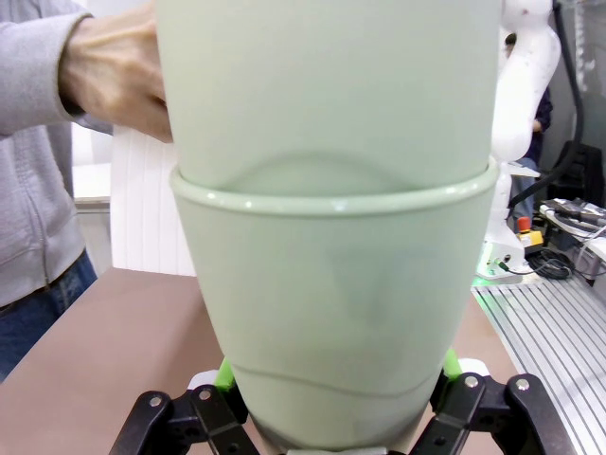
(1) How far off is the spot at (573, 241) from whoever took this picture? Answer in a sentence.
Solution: Relative to the camera, the spot at (573, 241) sits at a depth of 83.2 centimetres.
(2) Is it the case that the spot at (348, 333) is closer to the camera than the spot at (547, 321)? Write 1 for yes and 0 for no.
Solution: 1
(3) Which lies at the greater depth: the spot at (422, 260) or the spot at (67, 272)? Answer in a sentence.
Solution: Ranking the spot at (422, 260) and the spot at (67, 272) by depth, the farther comes out as the spot at (67, 272).
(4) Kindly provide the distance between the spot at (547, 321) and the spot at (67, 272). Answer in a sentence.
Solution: The distance of the spot at (547, 321) from the spot at (67, 272) is about 96.6 centimetres.
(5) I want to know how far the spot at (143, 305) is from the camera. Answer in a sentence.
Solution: From the lens, the spot at (143, 305) is about 45.1 centimetres away.
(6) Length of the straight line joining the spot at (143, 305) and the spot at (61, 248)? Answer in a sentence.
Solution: A string stretched from the spot at (143, 305) to the spot at (61, 248) would measure 21.4 centimetres.
